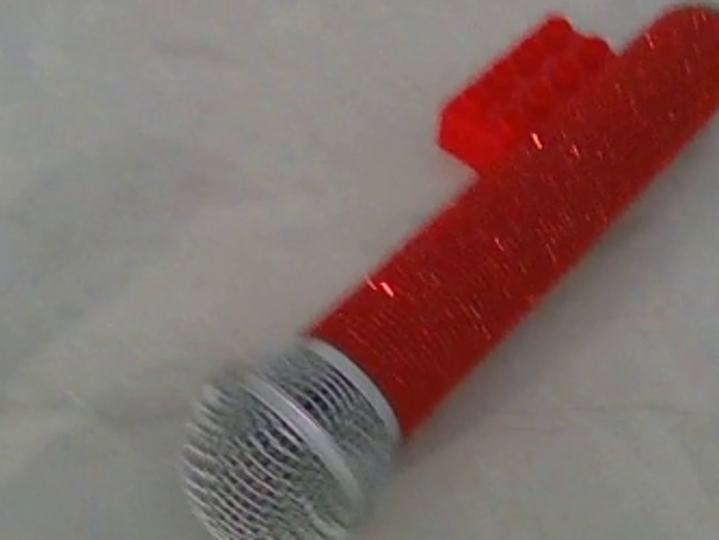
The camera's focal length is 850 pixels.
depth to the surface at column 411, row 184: 291 mm
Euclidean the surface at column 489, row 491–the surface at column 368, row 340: 58 mm
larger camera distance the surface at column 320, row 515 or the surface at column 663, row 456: the surface at column 663, row 456
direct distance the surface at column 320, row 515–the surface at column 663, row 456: 105 mm
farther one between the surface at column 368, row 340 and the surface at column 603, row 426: the surface at column 603, row 426
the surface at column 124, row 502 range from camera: 227 mm
